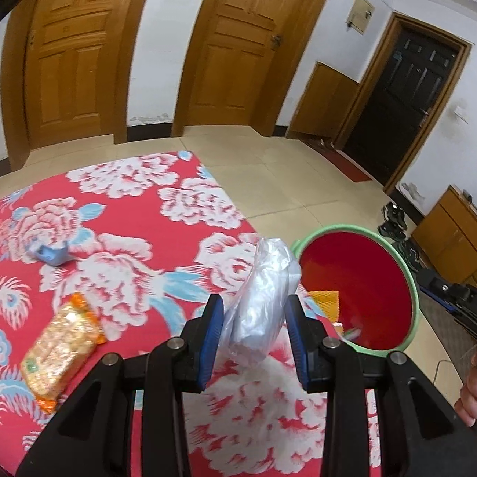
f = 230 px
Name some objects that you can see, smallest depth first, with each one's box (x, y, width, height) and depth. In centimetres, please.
small blue object: [285, 299, 24, 91]; 7.9 cm
small blue object: [197, 295, 27, 95]; 8.3 cm
yellow sponge: [308, 291, 31, 32]; 50.8 cm
black shoe: [396, 239, 28, 33]; 131.6 cm
black shoe: [378, 221, 28, 21]; 141.1 cm
black shoe: [382, 201, 25, 30]; 157.8 cm
wooden cabinet: [289, 62, 70, 77]; 190.1 cm
red doormat: [303, 141, 68, 41]; 214.5 cm

